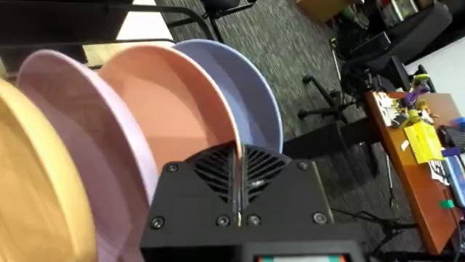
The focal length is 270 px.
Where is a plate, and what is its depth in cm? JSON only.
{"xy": [237, 77], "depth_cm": 25.1}
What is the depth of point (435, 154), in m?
1.147
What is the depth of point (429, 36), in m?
1.755
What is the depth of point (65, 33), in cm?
24.8
